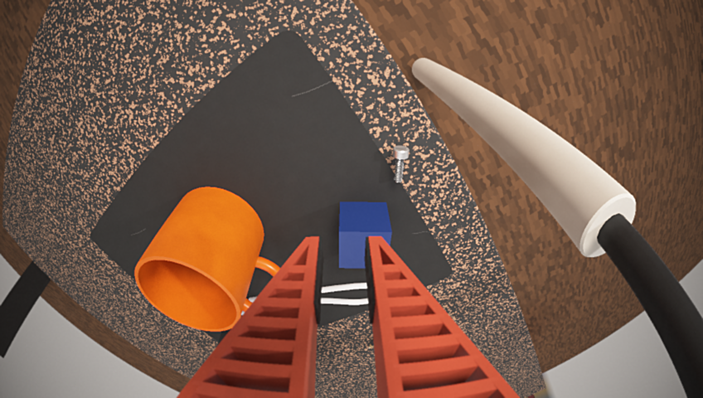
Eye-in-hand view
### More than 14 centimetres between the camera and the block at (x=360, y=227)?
yep

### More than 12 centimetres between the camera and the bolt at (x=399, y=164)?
yep

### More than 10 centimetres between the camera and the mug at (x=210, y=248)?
yep

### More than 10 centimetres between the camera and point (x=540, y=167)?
yep

